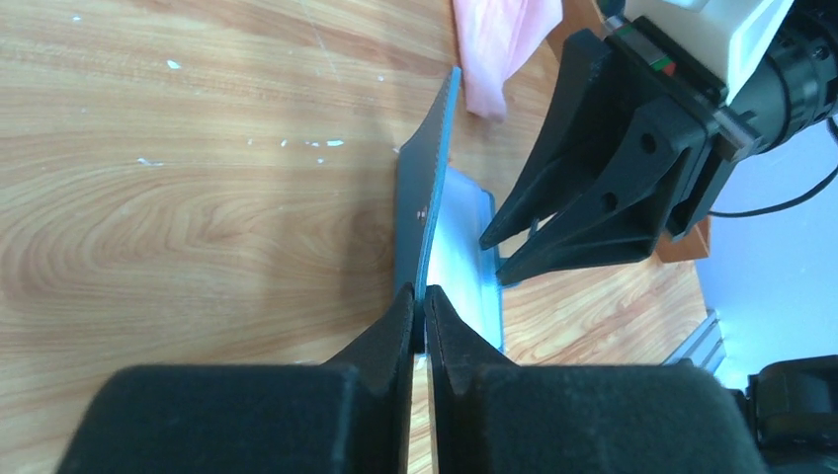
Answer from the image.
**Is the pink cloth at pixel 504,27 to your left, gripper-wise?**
No.

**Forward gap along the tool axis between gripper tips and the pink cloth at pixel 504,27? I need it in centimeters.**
~24.8 centimeters.

